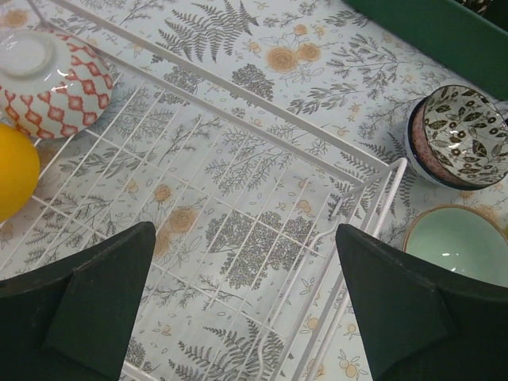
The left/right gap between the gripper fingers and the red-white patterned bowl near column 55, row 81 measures 17.7 centimetres left.
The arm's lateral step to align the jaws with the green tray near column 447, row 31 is 25.2 centimetres right.
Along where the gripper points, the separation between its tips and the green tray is 32.6 centimetres.
